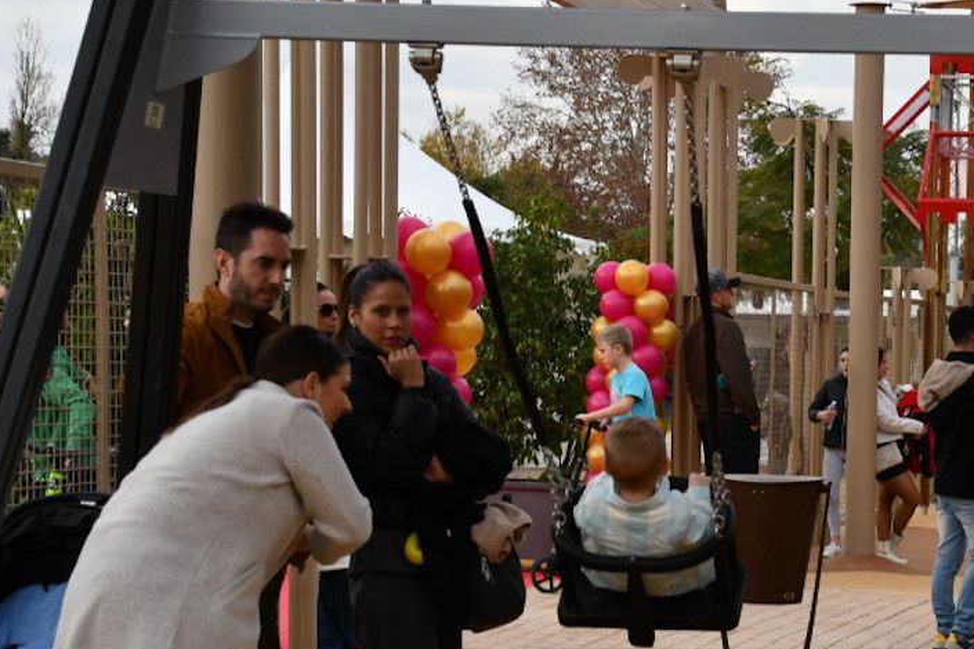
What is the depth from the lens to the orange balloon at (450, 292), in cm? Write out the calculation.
Opposite edges: (449, 269), (449, 319)
Physical span across the line of sight ~ 32.5 cm
Span in pixels = 319 - 269 = 50 px
Focal length ~ 2280 px
Distance from the camera = focal length * physical span / span in pixels = 2280 * 32.5 / 50 = 1482.0 cm
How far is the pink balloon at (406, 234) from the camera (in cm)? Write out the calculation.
Opposite edges: (420, 219), (399, 262)
Physical span across the line of sight ~ 32.7 cm
Span in pixels = sqrt((420 - 399)**2 + (262 - 219)**2) = 48 px
Distance from the camera = focal length * physical span / span in pixels = 2280 * 32.7 / 48 = 1553.2 cm
